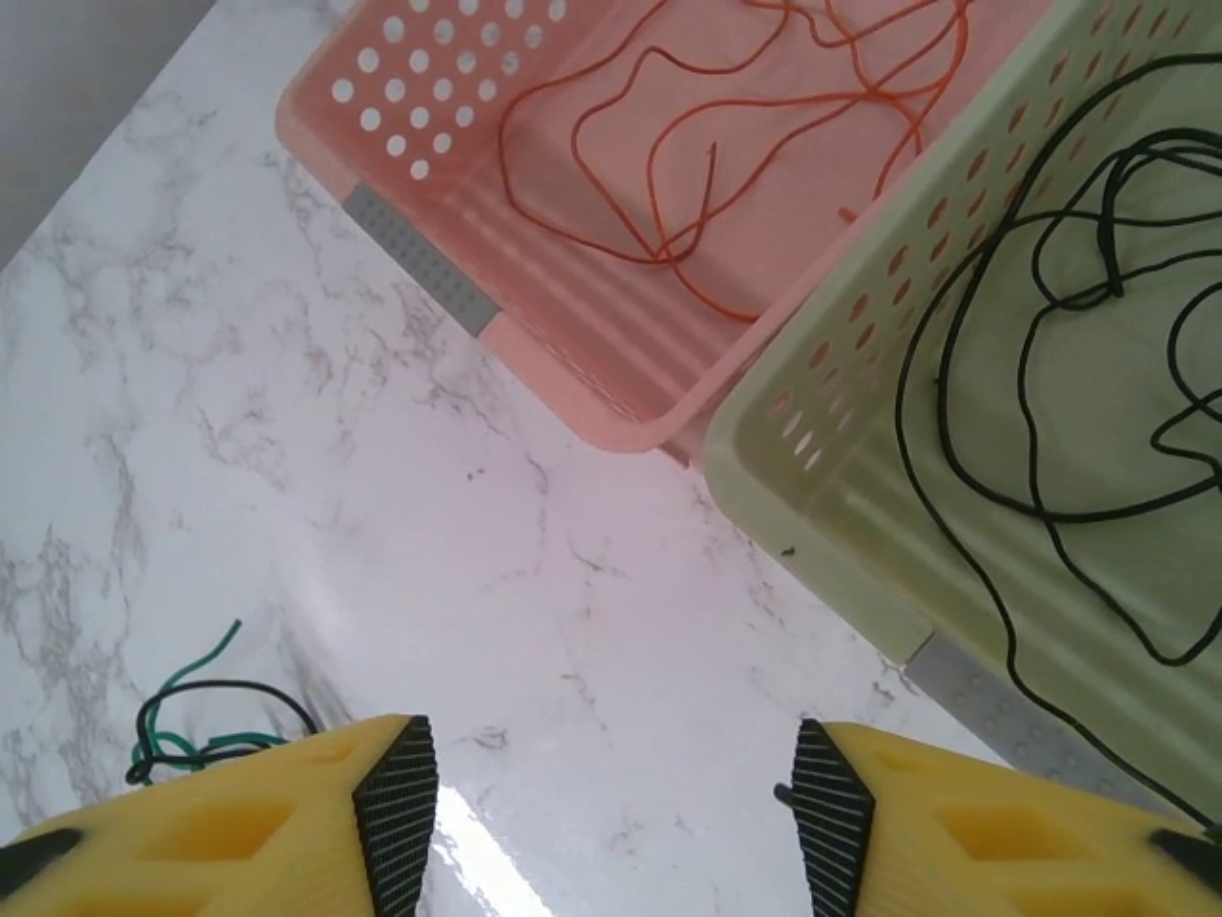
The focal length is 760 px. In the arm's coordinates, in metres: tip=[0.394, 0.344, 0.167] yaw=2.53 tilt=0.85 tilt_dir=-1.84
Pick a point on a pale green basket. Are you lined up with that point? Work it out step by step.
Pale green basket: at (804, 459)
Spot straight below the gripper: (797, 735)
Error right in the picture ≈ 0.013 m
Error up in the picture ≈ 0.075 m
Picture right, in the arm's axes = (cos(yaw), sin(yaw)) = (cos(2.53), sin(2.53)) = (-0.819, 0.574)
Picture up, in the arm's axes = (-sin(yaw), cos(yaw)) = (-0.574, -0.819)
Move = error right × picture right + error up × picture up = 0.013 × (-0.819, 0.574) + 0.075 × (-0.574, -0.819) = (-0.054, -0.054) m
Goal = tip + move = (0.394, 0.344) + (-0.054, -0.054) = (0.340, 0.290) m
Distance to move = √((-0.054)² + (-0.054)²) = 0.076 m
Lined up (within 0.02 m)? 0.076 ≥ 0.02, so no
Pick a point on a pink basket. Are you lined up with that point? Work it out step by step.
Pink basket: at (392, 113)
Spot straight below the gripper: (797, 735)
Error right in the picture ≈ -0.132 m
Error up in the picture ≈ 0.232 m
Picture right, in the arm's axes = (cos(yaw), sin(yaw)) = (cos(2.53), sin(2.53)) = (-0.819, 0.574)
Picture up, in the arm's axes = (-sin(yaw), cos(yaw)) = (-0.574, -0.819)
Move = error right × picture right + error up × picture up = -0.132 × (-0.819, 0.574) + 0.232 × (-0.574, -0.819) = (-0.025, -0.266) m
Goal = tip + move = (0.394, 0.344) + (-0.025, -0.266) = (0.369, 0.078) m
Distance to move = √((-0.025)² + (-0.266)²) = 0.267 m
Lined up (within 0.02 m)? 0.267 ≥ 0.02, so no
